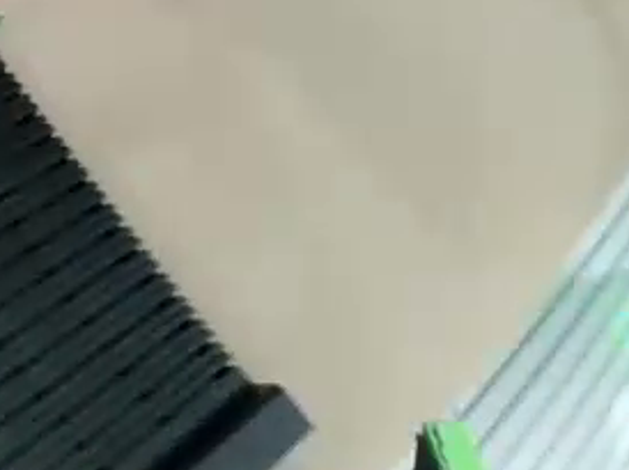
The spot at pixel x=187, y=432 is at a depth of 40.4 centimetres.
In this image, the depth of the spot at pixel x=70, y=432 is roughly 37.5 centimetres.
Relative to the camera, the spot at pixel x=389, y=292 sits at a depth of 53.2 centimetres.
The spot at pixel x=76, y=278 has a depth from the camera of 40.5 centimetres.
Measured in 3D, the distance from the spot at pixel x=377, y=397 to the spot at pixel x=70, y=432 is 19.6 centimetres.
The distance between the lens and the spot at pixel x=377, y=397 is 49.7 centimetres.
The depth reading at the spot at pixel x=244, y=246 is 49.1 centimetres.
